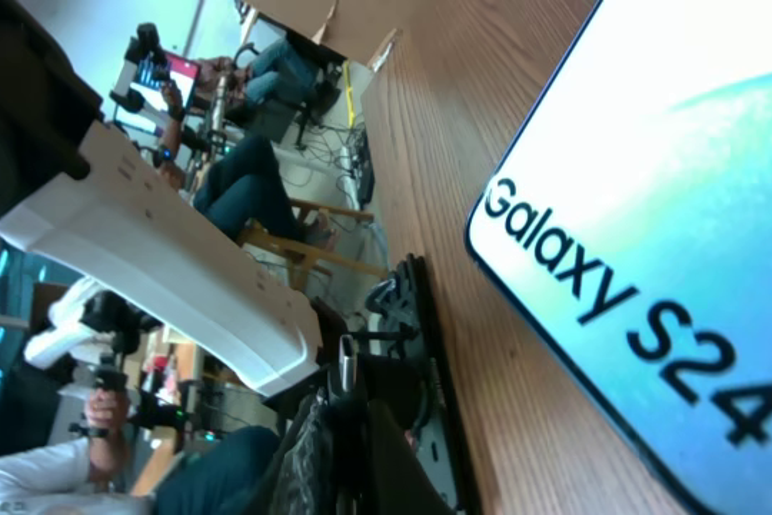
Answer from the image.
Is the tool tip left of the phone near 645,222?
yes

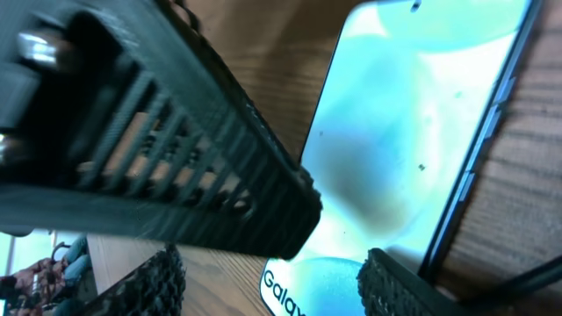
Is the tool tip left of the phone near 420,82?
yes

